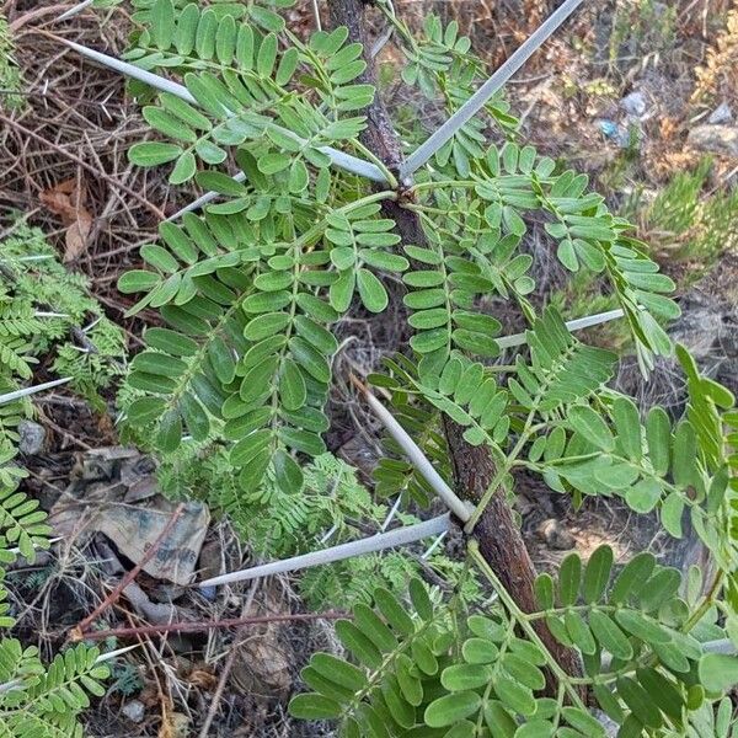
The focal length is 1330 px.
Measured across, the thin green stem at pixel column 524, row 624 comes to 2 mm.
When the thin green stem at pixel column 524, row 624 and the dead twig at pixel column 207, row 625 are compared by camera distance, the farther is the dead twig.
The vector from the dead twig at pixel column 207, row 625 to the thin green stem at pixel column 524, row 624 has a length of 262 mm.
